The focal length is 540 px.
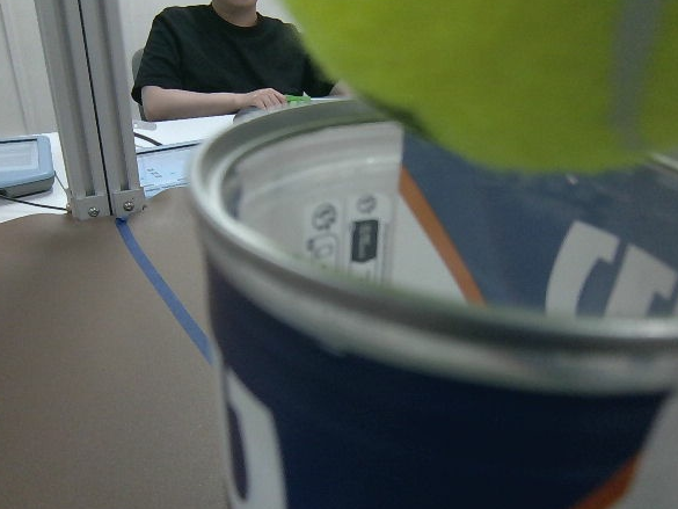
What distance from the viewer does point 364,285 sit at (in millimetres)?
116

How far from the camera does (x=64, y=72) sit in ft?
1.511

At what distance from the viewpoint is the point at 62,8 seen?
1.445 feet

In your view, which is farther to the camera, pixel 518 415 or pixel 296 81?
pixel 296 81

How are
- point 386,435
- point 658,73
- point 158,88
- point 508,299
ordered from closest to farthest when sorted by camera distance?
1. point 658,73
2. point 386,435
3. point 508,299
4. point 158,88

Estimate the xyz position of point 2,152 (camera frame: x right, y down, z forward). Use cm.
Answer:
(-56.5, -17.2, 90.5)

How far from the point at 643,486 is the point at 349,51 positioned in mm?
158

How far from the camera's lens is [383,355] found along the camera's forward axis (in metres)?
0.116

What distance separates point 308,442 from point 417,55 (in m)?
0.085

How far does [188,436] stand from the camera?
0.976 ft

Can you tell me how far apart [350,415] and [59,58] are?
18.10 inches

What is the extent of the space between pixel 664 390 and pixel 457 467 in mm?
62

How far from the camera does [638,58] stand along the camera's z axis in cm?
8.2

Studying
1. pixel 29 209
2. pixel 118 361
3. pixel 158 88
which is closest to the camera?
pixel 118 361

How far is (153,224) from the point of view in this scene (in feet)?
1.716

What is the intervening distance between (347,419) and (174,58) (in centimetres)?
139.1

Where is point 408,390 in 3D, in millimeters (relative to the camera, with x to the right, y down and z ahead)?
(15, 29, 115)

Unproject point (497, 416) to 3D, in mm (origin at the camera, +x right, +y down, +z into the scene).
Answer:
(35, 36, 118)

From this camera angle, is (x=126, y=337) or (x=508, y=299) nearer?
(x=508, y=299)

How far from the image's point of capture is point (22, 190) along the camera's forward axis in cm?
81.1

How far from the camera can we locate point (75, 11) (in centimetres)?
44.6

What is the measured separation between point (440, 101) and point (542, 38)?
1.9 centimetres

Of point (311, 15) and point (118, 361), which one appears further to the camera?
point (118, 361)
